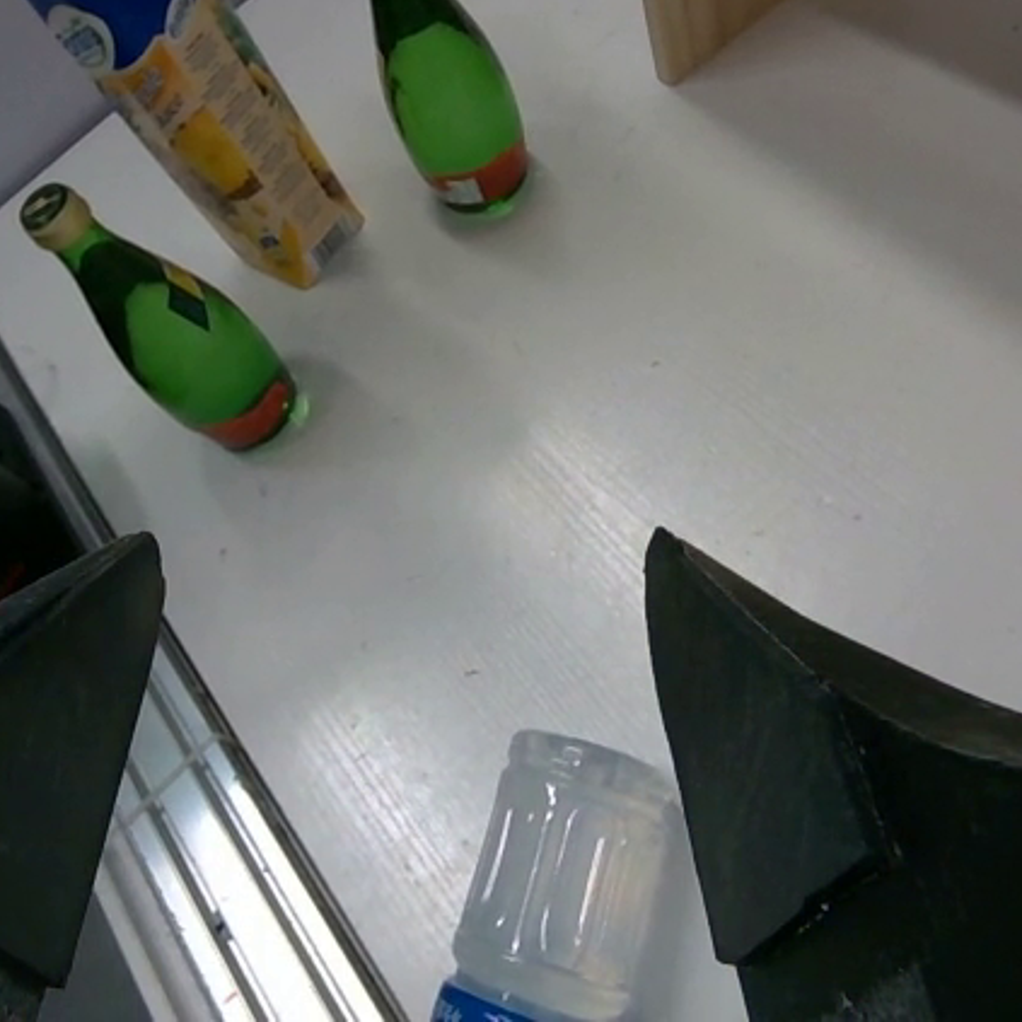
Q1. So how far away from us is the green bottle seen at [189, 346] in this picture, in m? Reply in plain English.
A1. The green bottle seen at [189, 346] is at a depth of 0.473m.

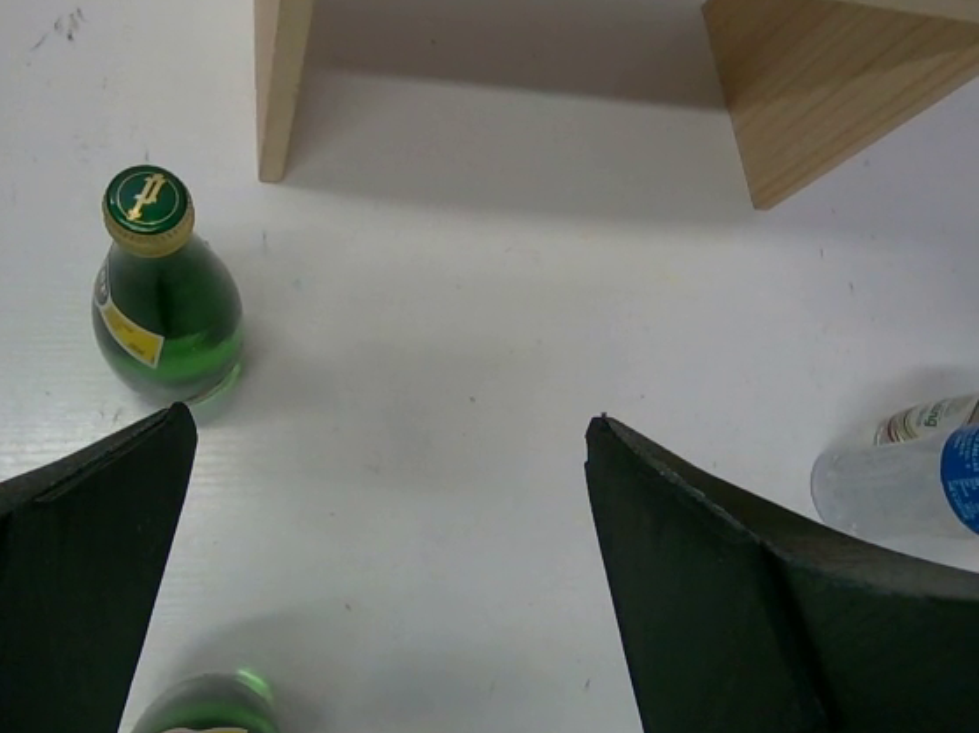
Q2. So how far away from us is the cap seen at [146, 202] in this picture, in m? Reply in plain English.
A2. The cap seen at [146, 202] is at a depth of 0.218m.

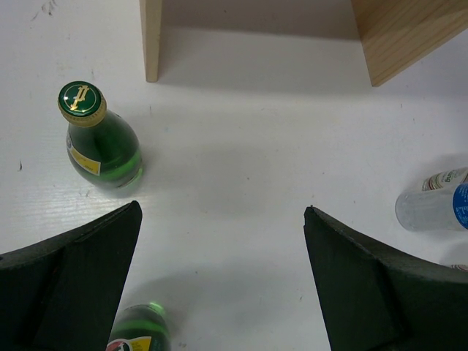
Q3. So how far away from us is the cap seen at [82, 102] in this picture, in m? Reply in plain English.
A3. The cap seen at [82, 102] is at a depth of 0.182m.

